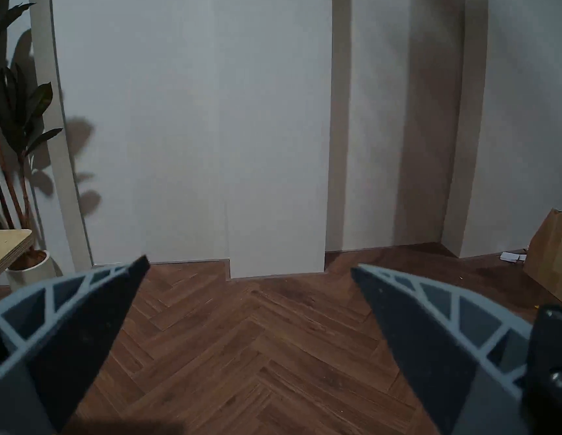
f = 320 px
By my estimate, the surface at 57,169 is 1.36 m from the camera.
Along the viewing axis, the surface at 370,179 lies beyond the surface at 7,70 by 0.73 m.
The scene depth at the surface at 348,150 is 1.69 m.
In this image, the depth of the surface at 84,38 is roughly 1.26 m.
